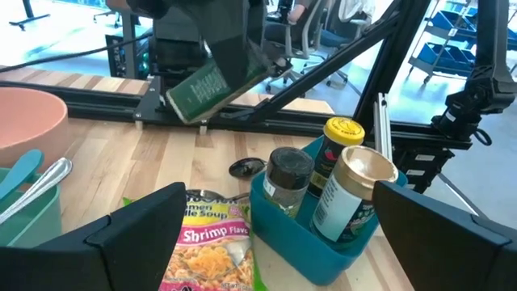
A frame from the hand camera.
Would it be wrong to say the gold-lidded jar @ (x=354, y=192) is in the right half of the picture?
no
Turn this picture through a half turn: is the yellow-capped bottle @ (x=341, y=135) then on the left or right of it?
left
